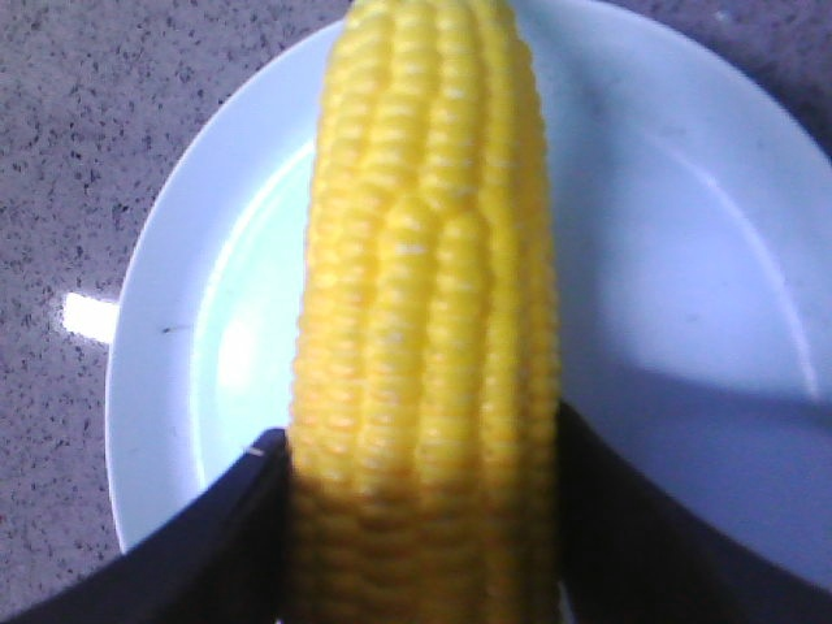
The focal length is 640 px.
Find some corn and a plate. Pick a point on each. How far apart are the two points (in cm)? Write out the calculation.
Corn: at (425, 390), depth ~ 9.1 cm
Plate: at (692, 195), depth ~ 12.4 cm
Difference in the image plane ~ 6.1 cm
Depth difference = 12.4 - 9.1 = 3.3 cm
Distance = sqrt(difference in the image plane**2 + depth difference**2) = sqrt(6.1**2 + 3.3**2) = 6.9 cm
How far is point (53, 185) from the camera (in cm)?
23.3
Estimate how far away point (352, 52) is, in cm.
10.7
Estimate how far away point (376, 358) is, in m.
0.092
